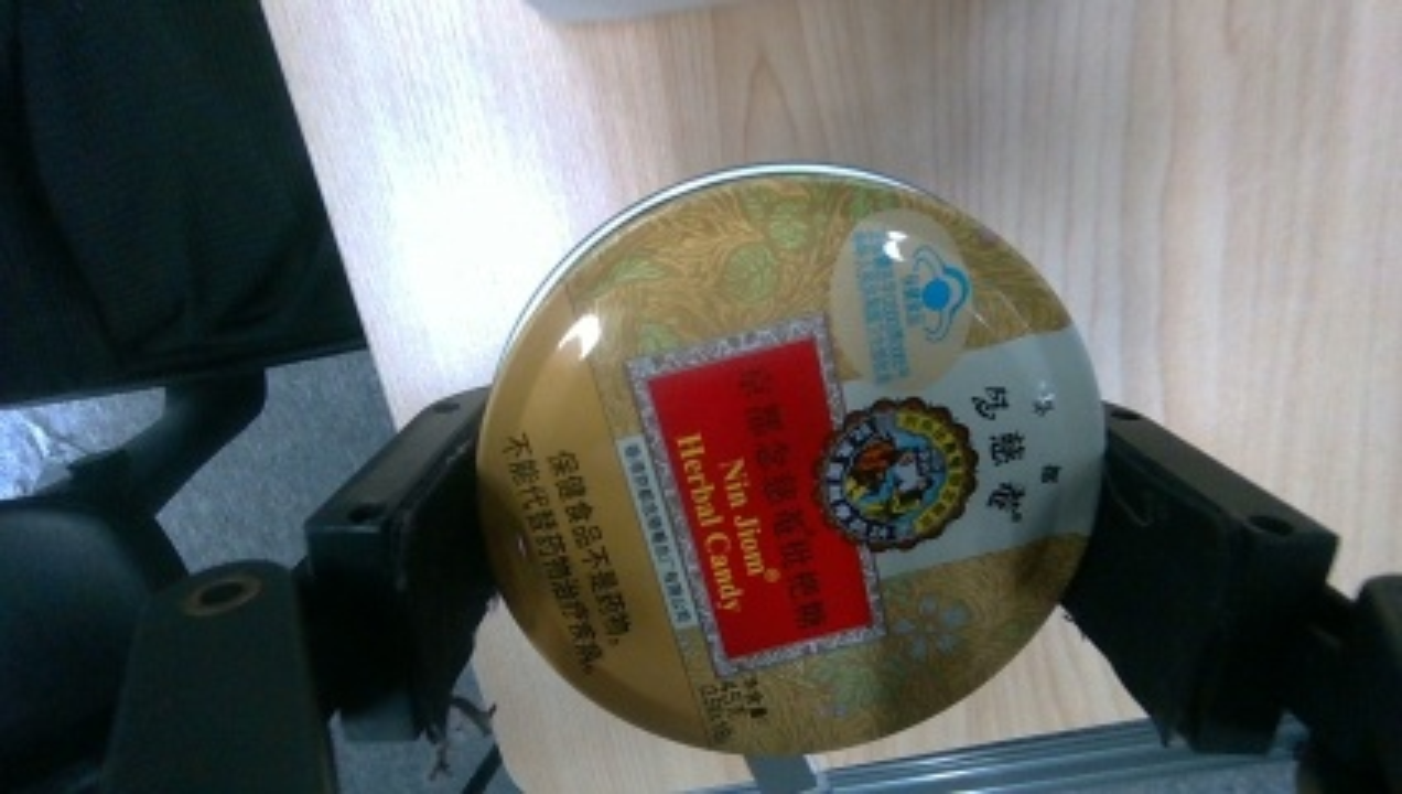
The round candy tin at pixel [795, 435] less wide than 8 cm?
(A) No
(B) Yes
B
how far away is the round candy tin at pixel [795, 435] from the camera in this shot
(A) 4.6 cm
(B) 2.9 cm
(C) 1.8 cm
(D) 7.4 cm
D
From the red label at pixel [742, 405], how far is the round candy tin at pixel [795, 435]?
0.6 cm.
